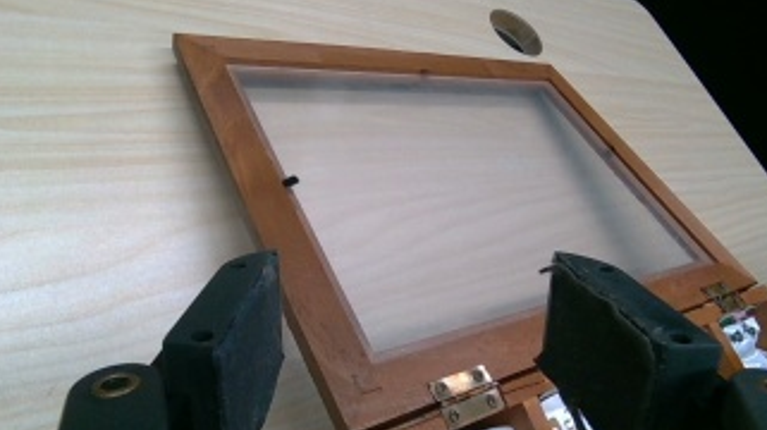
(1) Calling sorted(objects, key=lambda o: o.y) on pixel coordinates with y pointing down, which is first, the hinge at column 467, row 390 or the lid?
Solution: the lid
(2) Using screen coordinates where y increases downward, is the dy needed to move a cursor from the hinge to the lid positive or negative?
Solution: negative
